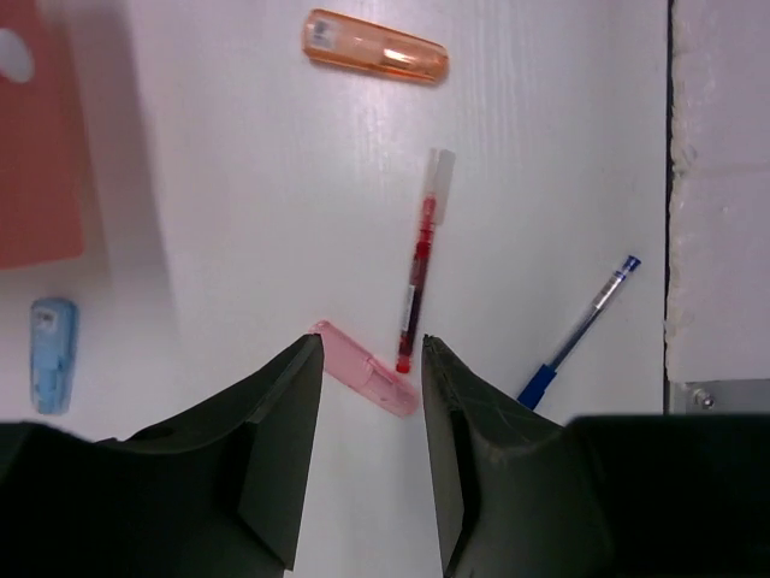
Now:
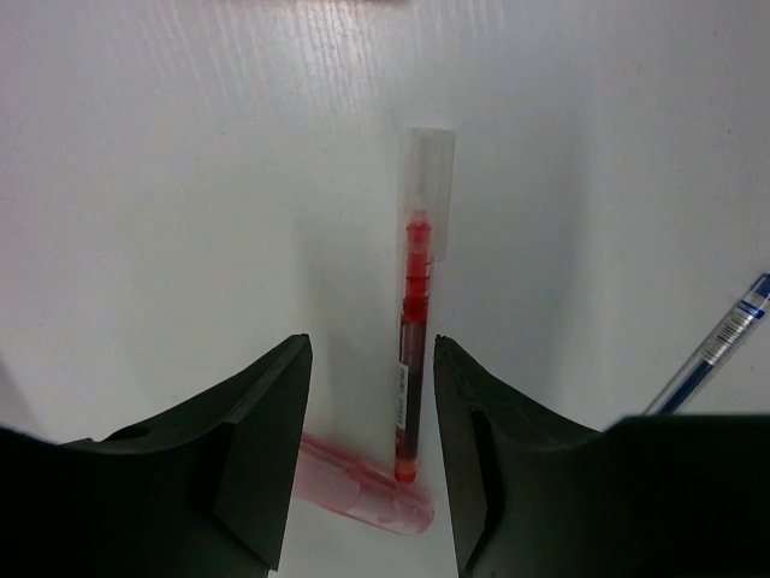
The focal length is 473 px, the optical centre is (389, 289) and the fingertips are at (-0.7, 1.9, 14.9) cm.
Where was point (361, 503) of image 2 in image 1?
[370, 384]
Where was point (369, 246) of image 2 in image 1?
[397, 225]
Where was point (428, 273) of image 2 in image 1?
[432, 229]
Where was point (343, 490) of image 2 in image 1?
[360, 371]
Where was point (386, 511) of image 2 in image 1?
[387, 392]
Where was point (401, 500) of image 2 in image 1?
[398, 386]
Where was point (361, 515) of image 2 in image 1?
[369, 394]
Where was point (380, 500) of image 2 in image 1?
[383, 383]
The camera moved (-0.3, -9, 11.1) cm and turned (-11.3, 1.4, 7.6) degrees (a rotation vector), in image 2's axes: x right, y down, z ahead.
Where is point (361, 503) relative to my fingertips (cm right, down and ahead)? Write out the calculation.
Same point in image 1: (370, 384)
Lens distortion: small
With the camera's turn undone = (370, 384) rotated by (11.3, -1.4, -7.6) degrees = (365, 292)
Parallax in y = 292 - 503 = -211 px
Pixels from centre = 292 - 289 = 3 px
Depth = (focal length × move down - pixels from centre × move ahead) / parallax = (473 × (-9) - 3 × 11.1) / (-211) = (-4257 - 33.3) / (-211) = -4290.3 / (-211) = 20.3 cm
Right of the camera = (x - centre x) × depth / focal length = (361 - 389) × 20.3 / 473 = -1.2 cm
Down from the camera = (y - centre y) × depth / focal length = (503 - 289) × 20.3 / 473 = 9.2 cm
Offset = (right, down, depth) - fingertips = (-1.2, 9.2, 20.3) - (-0.7, 1.9, 14.9) = (-0.5, 7.3, 5.4) cm
Would the fingertips close on that exact spot? no
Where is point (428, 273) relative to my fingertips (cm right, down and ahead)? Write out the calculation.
Same point in image 1: (432, 229)
Lens distortion: small
With the camera's turn undone = (432, 229) rotated by (11.3, -1.4, -7.6) degrees = (407, 126)
Parallax in y = 126 - 273 = -147 px
Pixels from centre = 126 - 289 = -163 px
Depth = (focal length × move down - pixels from centre × move ahead) / parallax = (473 × (-9) - (-163) × 11.1) / (-147) = (-4257 - (-1809.3)) / (-147) = -2447.7 / (-147) = 16.7 cm
Right of the camera = (x - centre x) × depth / focal length = (428 - 389) × 16.7 / 473 = 1.4 cm
Down from the camera = (y - centre y) × depth / focal length = (273 - 289) × 16.7 / 473 = -0.6 cm
Offset = (right, down, depth) - fingertips = (1.4, -0.6, 16.7) - (-0.7, 1.9, 14.9) = (2.1, -2.5, 1.8) cm
Would the fingertips close on that exact spot? no
